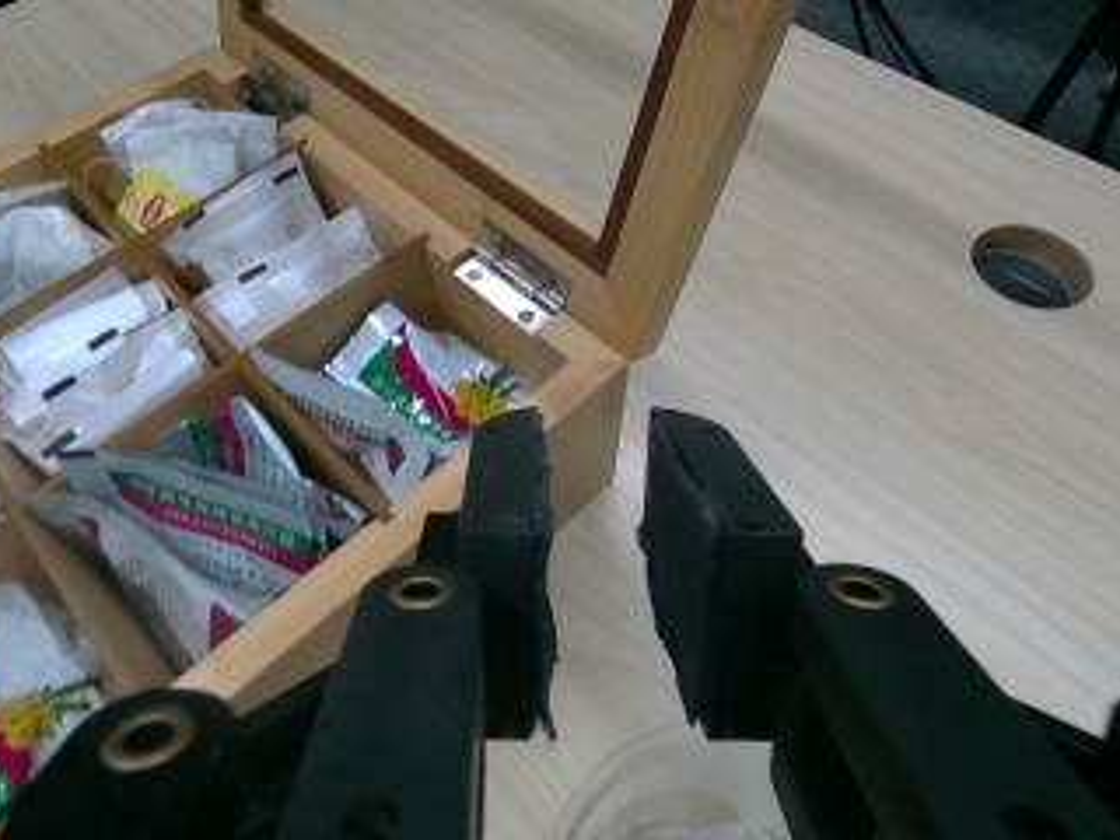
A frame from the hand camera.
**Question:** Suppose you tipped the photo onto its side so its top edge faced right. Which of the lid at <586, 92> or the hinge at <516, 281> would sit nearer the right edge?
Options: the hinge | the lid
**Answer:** the lid

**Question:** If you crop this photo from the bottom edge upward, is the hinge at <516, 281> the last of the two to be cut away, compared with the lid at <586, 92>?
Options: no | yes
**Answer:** no

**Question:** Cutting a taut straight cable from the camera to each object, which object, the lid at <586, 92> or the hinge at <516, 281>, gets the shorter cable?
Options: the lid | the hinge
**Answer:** the hinge

